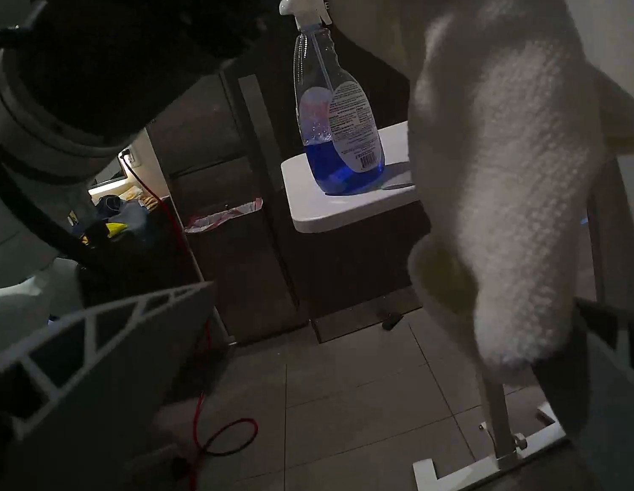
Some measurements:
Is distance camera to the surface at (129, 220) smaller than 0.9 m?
Nope
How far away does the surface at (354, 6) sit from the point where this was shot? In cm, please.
Approximately 12.2 cm
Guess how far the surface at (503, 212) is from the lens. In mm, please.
Approximately 90 mm
